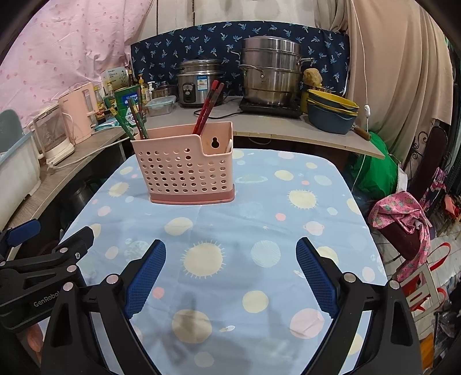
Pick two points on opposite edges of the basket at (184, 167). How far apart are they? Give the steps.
Actual size ≈ 15.8 cm
Edge pixels: (181, 125), (186, 204)
Size in pixels = √((186 − 181)² + (204 − 125)²) = 79 px
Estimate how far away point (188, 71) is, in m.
0.703
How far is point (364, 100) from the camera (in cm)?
70.8
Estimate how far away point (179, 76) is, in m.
0.733
